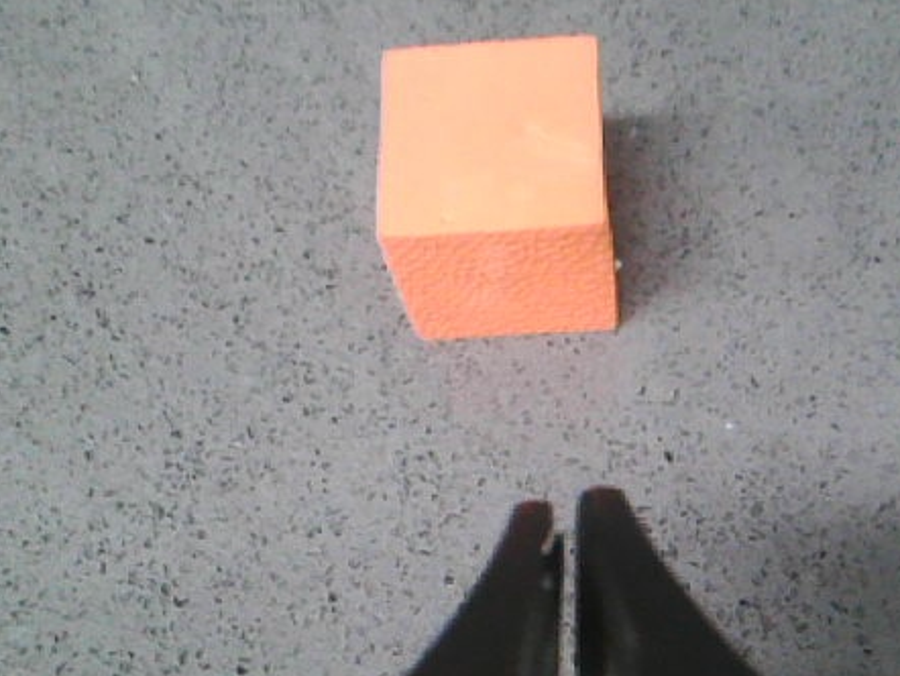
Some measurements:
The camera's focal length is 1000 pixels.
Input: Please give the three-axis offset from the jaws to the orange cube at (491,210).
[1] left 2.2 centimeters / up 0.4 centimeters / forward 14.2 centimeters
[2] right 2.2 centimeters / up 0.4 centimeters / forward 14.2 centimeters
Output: 1
